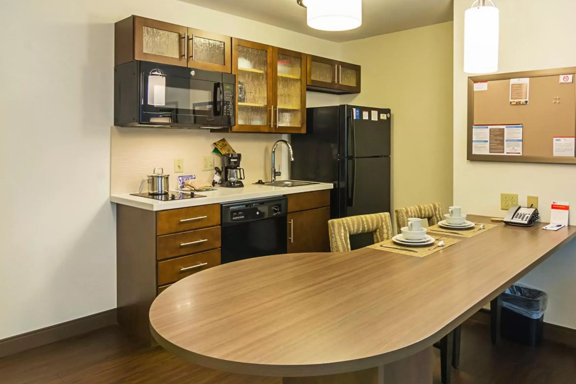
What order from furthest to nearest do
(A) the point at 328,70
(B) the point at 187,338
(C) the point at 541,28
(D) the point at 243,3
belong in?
(A) the point at 328,70 → (D) the point at 243,3 → (C) the point at 541,28 → (B) the point at 187,338

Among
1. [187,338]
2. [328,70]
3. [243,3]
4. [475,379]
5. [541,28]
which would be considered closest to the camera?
[187,338]

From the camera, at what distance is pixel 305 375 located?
100cm

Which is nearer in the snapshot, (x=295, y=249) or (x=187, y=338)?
(x=187, y=338)

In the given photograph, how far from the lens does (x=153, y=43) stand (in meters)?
3.20

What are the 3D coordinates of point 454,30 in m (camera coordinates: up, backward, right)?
(1.18, -3.36, 1.23)

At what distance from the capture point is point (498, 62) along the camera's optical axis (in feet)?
8.85

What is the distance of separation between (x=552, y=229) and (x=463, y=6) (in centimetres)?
170

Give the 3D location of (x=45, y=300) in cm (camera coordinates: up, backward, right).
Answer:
(-71, -312, -157)

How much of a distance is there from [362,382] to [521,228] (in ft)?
6.05

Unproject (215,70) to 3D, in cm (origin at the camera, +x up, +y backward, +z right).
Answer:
(91, -353, -53)

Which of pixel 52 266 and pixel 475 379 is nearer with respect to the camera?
pixel 475 379

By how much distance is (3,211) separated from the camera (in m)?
2.92

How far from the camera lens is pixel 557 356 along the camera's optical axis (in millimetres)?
2708

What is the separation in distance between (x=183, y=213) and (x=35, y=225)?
36.8 inches

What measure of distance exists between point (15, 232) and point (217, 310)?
86.4 inches

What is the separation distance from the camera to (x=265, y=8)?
12.3ft

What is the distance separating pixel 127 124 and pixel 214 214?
0.84 metres

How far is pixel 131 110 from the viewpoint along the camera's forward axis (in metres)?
3.11

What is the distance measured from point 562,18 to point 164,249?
2887 mm

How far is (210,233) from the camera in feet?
10.4

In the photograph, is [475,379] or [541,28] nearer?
[475,379]

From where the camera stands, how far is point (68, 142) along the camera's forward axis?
3144mm
